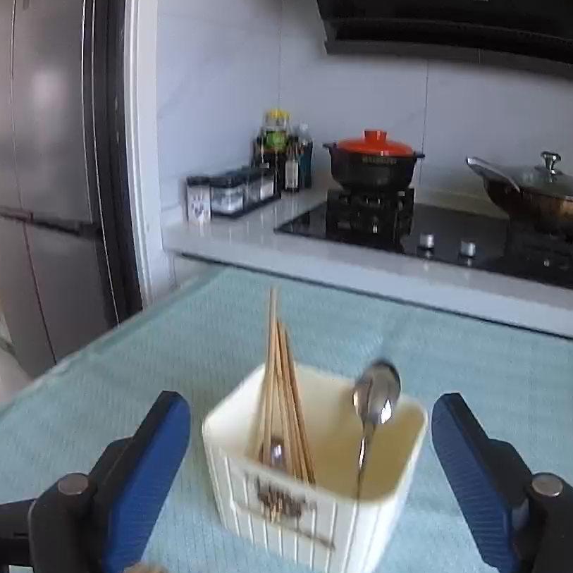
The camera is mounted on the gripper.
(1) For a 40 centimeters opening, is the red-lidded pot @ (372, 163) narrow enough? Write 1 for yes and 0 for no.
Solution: 1
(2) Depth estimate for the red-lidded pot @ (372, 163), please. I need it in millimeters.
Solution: 955
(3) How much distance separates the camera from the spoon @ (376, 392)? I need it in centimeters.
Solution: 36.9
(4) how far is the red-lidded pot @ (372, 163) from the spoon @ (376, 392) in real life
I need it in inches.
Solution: 27.4
